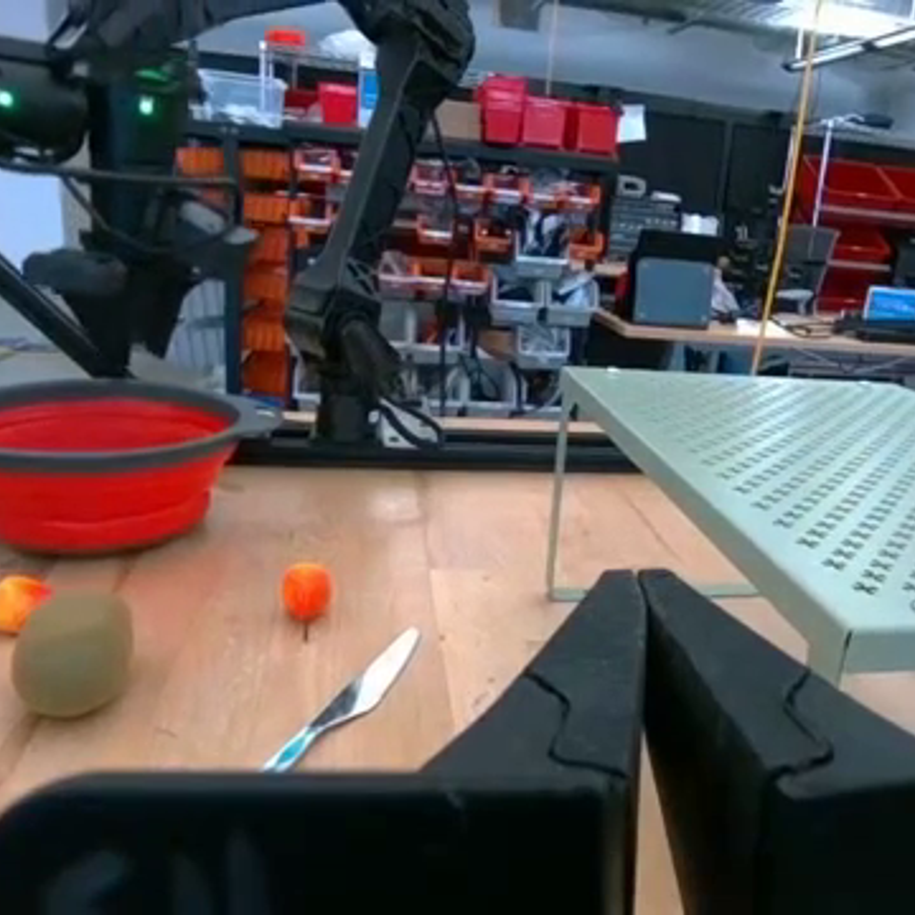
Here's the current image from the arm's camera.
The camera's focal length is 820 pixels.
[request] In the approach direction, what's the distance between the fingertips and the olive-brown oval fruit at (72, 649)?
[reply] 214 mm
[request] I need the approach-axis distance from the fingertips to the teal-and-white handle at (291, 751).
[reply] 198 mm
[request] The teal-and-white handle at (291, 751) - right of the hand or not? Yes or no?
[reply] no
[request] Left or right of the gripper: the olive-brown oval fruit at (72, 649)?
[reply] left
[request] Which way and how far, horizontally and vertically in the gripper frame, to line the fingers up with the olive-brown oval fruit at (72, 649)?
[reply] 227 mm to the left, 151 mm down
